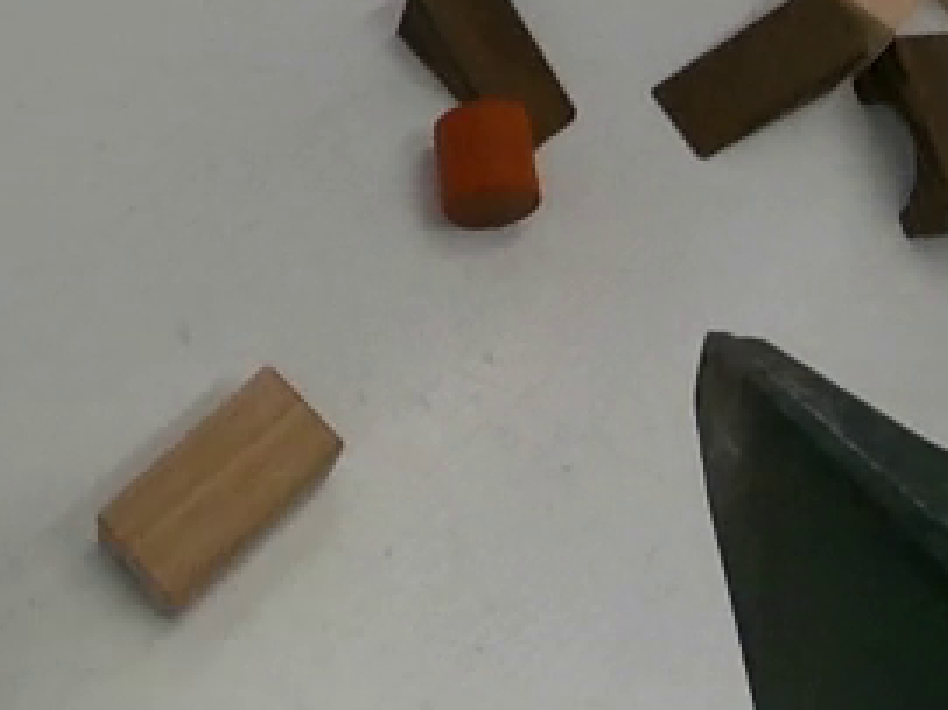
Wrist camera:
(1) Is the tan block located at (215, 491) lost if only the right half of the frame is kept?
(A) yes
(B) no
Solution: (A)
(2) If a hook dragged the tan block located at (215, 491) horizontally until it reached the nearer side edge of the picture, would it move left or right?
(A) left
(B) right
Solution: (A)
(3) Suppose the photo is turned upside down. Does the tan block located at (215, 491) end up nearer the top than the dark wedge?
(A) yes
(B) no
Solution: (A)
